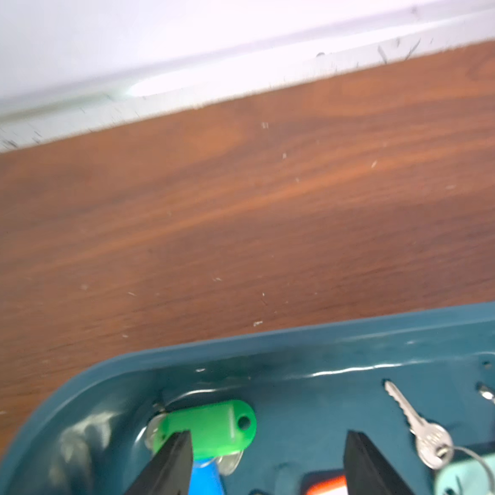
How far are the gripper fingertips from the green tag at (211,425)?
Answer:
About 4.5 cm.
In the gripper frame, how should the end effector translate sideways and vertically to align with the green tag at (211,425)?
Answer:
Left: 2.3 cm, down: 2.9 cm.
